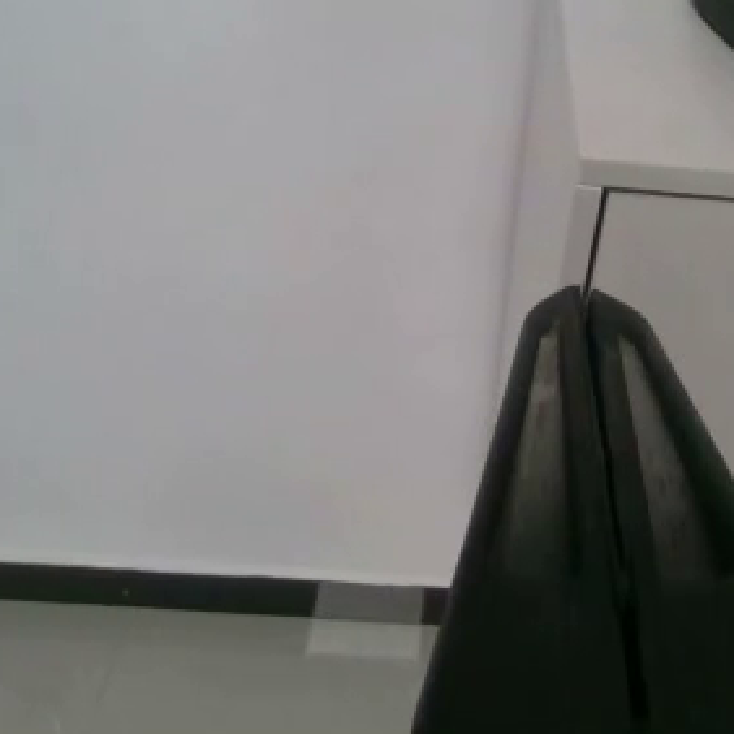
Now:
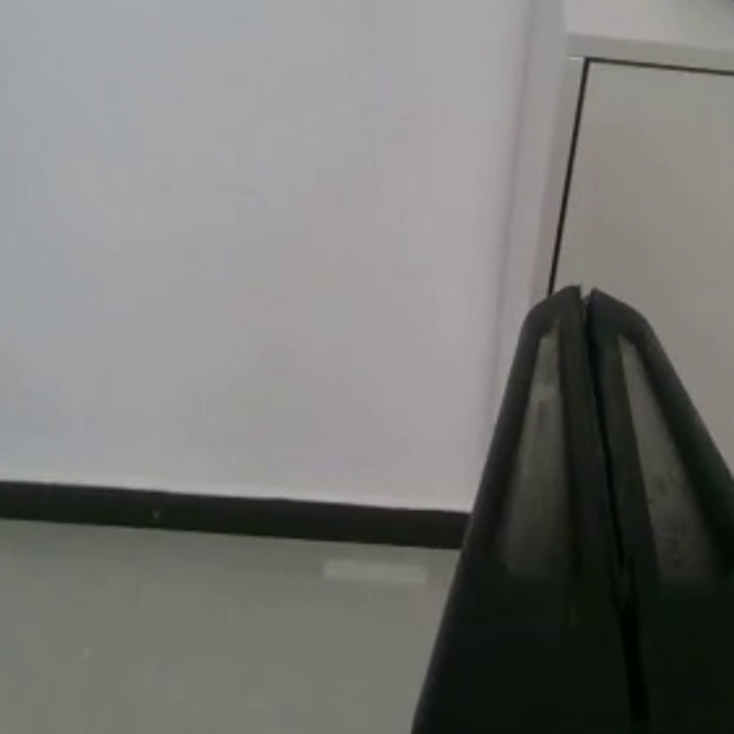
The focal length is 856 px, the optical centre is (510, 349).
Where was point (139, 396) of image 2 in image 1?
[101, 476]
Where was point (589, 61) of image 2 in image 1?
[608, 190]
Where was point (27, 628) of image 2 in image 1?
out of view
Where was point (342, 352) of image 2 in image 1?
[323, 431]
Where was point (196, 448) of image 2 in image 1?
[166, 527]
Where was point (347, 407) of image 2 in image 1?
[330, 486]
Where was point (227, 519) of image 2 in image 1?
[202, 598]
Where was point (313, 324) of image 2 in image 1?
[290, 402]
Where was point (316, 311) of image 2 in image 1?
[293, 388]
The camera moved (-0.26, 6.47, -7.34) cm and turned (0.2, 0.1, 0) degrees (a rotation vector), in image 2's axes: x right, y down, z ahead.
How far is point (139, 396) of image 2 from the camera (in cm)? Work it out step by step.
Same point in image 1: (101, 476)
Lens distortion: small
Corrected for the turn = (101, 476) rotated by (-0.2, -0.1, 0) degrees = (99, 479)
Parallax in y = 479 - 396 = 83 px
Pixels from centre = 479 - 349 = 130 px
Depth = (focal length * move down - pixels from centre * move ahead) / parallax = (856 * 6.47 - 130 * (-7.34)) / 83 = (5538.32 - (-954.2)) / 83 = 6492.52 / 83 = 78.2 cm
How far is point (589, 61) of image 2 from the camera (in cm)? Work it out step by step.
Same point in image 1: (608, 190)
Lens distortion: small
Corrected for the turn = (608, 190) rotated by (-0.2, -0.1, 0) degrees = (606, 193)
Parallax in y = 193 - 61 = 132 px
Pixels from centre = 193 - 349 = -156 px
Depth = (focal length * move down - pixels from centre * move ahead) / parallax = (856 * 6.47 - (-156) * (-7.34)) / 132 = (5538.32 - 1145.04) / 132 = 4393.28 / 132 = 33.3 cm
